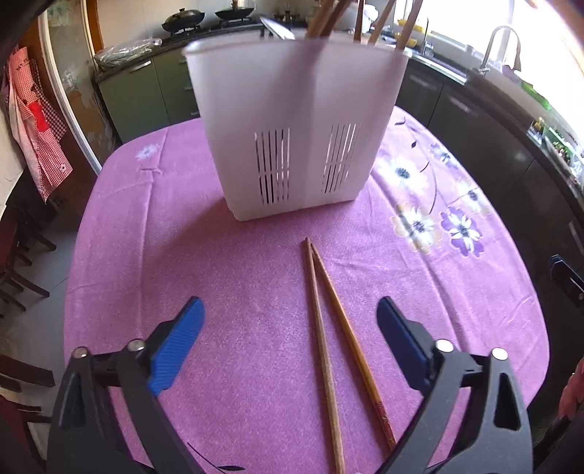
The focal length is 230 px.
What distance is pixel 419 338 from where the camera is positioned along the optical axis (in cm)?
7.3

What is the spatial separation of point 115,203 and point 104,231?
0.044 meters

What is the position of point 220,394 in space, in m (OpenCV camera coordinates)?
(-0.051, 0.115, 0.132)

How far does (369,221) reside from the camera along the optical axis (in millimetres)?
215

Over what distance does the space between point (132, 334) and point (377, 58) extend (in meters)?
0.278

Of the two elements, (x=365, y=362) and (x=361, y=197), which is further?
(x=361, y=197)

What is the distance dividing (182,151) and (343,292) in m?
0.278

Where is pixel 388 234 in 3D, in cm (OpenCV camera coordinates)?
(9.8, -0.4, 20.7)

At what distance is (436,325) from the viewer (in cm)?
15.8

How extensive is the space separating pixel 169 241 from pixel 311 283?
141 millimetres

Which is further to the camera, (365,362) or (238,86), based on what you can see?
(365,362)

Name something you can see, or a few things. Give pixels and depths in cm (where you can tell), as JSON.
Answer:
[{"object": "bench", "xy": [8, 258]}, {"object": "holder", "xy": [292, 120], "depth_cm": 12.9}]

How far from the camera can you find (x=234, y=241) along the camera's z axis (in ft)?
0.658

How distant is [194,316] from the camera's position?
102 mm

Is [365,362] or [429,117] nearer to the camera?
[365,362]

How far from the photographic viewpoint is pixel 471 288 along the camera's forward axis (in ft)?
0.573

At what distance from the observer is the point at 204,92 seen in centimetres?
9.7

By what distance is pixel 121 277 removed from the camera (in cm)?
17.7
